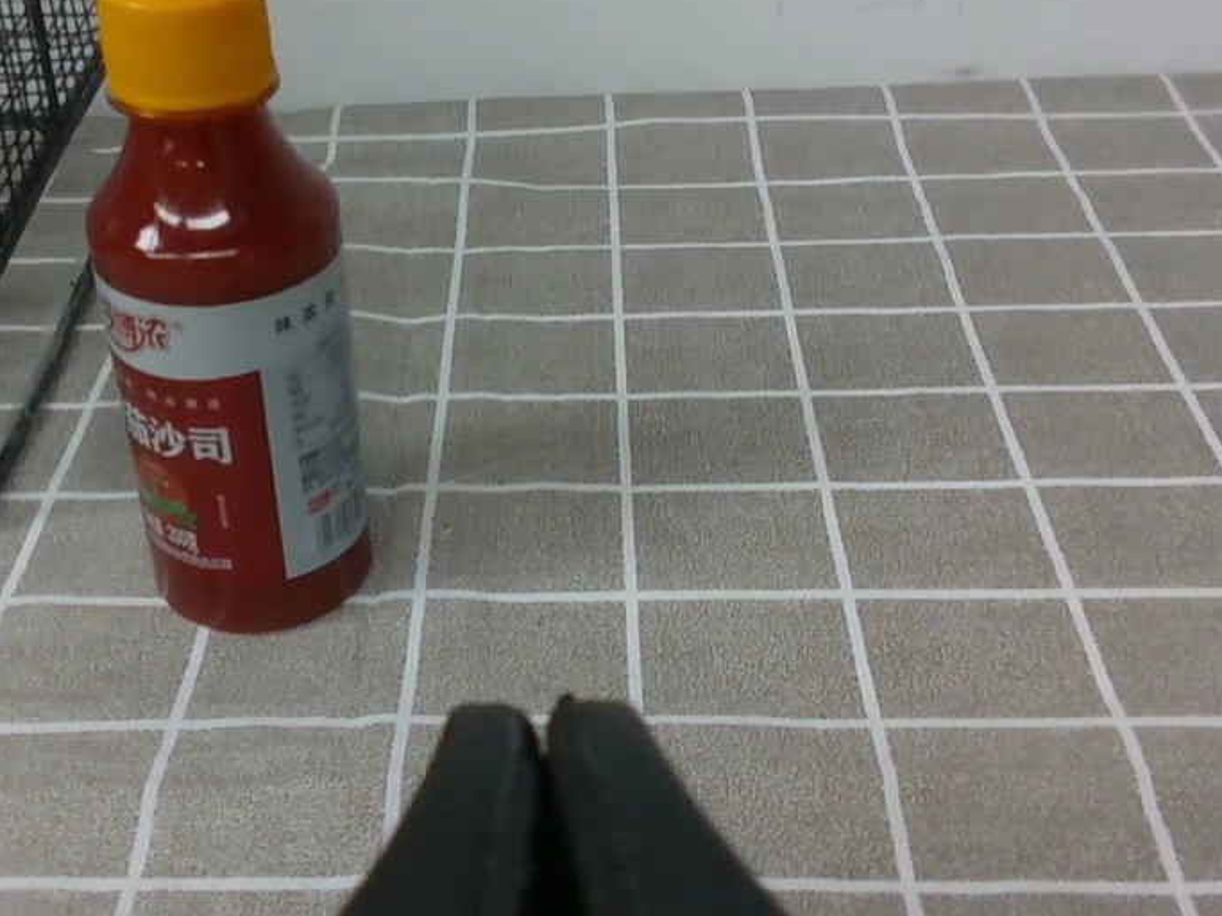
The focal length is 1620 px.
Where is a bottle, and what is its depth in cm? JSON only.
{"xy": [212, 210], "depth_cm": 31.2}
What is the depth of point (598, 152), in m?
0.552
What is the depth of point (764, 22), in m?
0.575
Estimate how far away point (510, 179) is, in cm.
54.0
